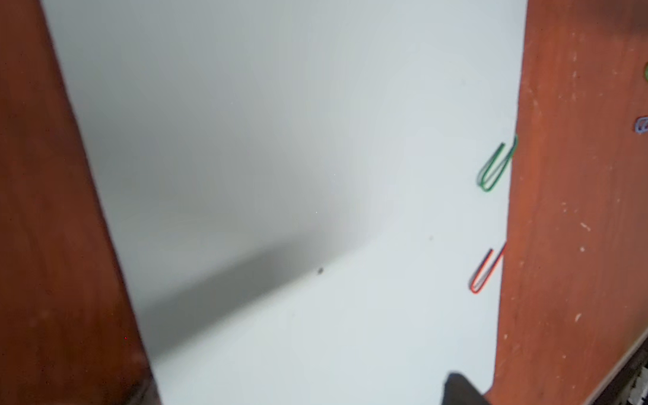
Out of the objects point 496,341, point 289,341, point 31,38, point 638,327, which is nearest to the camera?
point 31,38

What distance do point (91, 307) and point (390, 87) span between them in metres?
0.09

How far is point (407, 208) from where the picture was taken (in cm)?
13.5

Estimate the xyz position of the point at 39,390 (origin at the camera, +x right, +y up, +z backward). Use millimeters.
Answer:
(-58, -35, -81)

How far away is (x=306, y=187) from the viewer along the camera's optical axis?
107 mm

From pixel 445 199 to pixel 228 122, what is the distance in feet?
0.29

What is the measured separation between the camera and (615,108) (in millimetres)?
217

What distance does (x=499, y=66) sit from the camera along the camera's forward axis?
14.4 cm

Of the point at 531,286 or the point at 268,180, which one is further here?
the point at 531,286

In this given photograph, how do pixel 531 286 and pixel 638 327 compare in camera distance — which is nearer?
pixel 531 286

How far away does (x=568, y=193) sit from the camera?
0.21 m

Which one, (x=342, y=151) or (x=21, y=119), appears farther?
(x=342, y=151)

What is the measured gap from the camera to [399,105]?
11.9 cm

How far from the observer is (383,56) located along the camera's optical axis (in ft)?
0.36

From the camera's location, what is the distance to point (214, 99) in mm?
84

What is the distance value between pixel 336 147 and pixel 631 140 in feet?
0.73

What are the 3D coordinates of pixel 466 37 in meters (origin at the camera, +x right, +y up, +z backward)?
(0.046, 0.050, -0.128)

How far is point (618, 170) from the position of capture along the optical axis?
0.24 meters

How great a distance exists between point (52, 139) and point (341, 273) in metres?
0.08

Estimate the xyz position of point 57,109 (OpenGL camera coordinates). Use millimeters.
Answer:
(-48, 16, -68)

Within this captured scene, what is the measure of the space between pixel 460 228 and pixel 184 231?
10.8 cm

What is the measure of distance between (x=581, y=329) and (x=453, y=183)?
0.666ft

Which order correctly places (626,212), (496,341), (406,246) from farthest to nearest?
(626,212) > (496,341) > (406,246)
